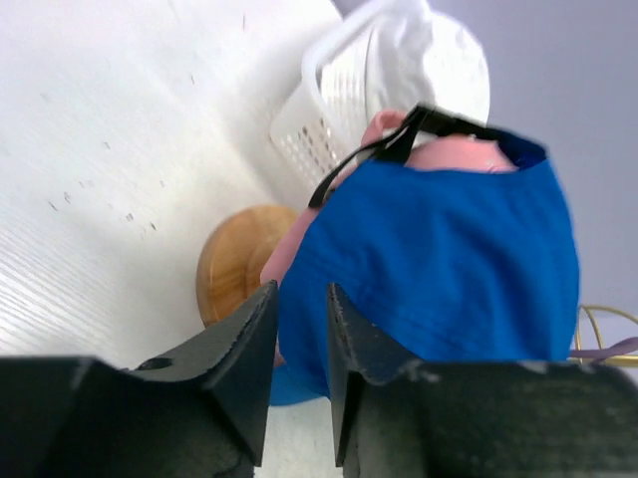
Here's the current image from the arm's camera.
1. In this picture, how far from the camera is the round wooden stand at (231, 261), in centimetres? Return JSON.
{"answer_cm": 31.7}
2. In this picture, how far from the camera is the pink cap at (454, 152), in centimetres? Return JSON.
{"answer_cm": 19.9}
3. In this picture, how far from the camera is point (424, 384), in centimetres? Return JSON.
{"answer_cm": 3.3}
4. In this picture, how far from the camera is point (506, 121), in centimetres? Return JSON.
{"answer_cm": 62.2}
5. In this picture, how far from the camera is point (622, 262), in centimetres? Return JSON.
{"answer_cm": 77.0}
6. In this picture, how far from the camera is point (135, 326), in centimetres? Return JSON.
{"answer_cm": 27.5}
